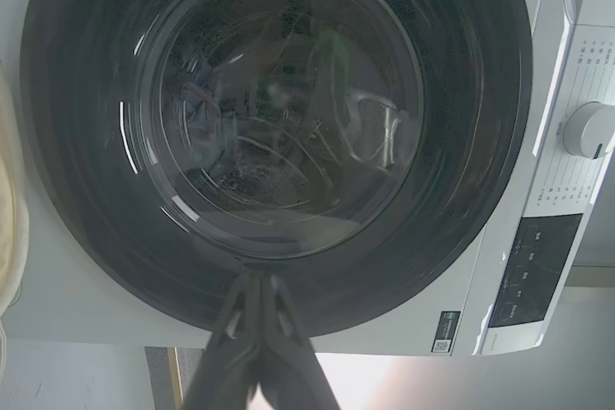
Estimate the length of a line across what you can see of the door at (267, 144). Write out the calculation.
Physical size ~ 49.6 cm
Edges: (33, 144), (518, 144)
Size in pixels = 518 - 33 = 485 px
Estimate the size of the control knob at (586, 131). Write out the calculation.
Physical size ~ 5.9 cm
Edges: (580, 156), (595, 102)
Size in pixels = sqrt((595 - 580)**2 + (156 - 102)**2) = 56 px
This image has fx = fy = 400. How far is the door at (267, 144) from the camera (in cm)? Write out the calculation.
Depth = focal length * physical size / size in pixels = 400 * 49.6 / 485 = 40.9 cm
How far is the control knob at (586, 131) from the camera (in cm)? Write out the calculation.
Depth = focal length * physical size / size in pixels = 400 * 5.9 / 56 = 42.1 cm
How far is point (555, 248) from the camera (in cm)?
49.4
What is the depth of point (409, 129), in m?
0.43
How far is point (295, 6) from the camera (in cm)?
40.9
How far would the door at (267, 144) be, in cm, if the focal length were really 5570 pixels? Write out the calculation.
Depth = focal length * physical size / size in pixels = 5570 * 49.6 / 485 = 569.6 cm
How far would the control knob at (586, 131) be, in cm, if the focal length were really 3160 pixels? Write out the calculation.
Depth = focal length * physical size / size in pixels = 3160 * 5.9 / 56 = 332.9 cm
